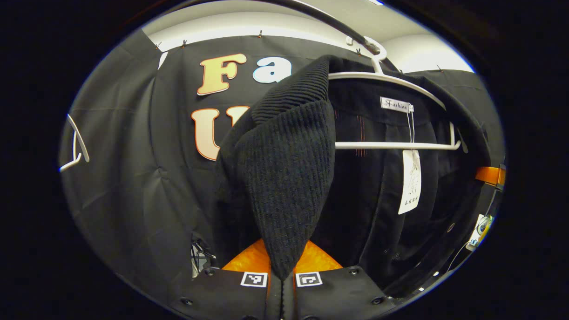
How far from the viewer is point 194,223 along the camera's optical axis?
743 mm

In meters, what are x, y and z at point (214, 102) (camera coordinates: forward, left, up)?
(0.664, 0.360, 0.342)

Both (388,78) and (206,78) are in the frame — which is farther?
(206,78)

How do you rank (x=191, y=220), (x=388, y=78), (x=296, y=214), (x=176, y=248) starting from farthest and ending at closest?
(x=191, y=220) > (x=176, y=248) > (x=388, y=78) > (x=296, y=214)

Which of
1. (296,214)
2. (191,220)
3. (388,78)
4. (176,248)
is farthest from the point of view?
(191,220)

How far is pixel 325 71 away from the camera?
0.110 meters

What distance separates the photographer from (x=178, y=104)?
2.056 ft

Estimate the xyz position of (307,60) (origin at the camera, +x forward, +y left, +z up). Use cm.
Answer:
(72.0, -14.2, 69.6)

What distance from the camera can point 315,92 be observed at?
0.327ft

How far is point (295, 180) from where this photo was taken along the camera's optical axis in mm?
93

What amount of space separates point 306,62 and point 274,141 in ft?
3.029

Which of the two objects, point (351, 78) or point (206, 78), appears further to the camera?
point (206, 78)

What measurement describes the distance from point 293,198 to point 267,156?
1.37 inches

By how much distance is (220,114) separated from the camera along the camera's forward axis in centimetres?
68.0

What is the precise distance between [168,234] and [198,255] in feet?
1.124

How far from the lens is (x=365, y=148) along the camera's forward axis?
0.135 m

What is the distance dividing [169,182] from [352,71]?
0.908 m

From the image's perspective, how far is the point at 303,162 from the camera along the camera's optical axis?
9.4cm

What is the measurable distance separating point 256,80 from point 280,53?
288mm

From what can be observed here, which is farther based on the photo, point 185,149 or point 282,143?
point 185,149

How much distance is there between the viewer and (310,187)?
93 mm

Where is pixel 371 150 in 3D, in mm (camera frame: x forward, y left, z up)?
(143, -95, 12)

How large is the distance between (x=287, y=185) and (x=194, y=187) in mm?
842
